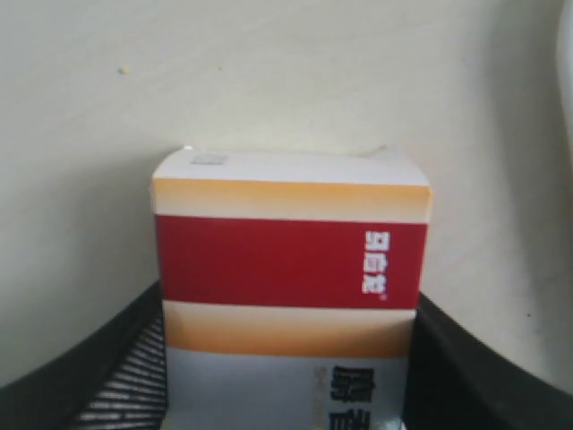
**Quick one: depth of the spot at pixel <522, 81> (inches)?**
4.4

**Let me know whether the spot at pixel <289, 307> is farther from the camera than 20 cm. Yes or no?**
No.

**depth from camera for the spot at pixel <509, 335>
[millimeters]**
132

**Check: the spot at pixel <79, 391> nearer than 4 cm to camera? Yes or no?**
No.

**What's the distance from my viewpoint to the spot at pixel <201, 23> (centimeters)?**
10.9

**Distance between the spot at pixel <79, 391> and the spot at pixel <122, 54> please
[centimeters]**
7.9

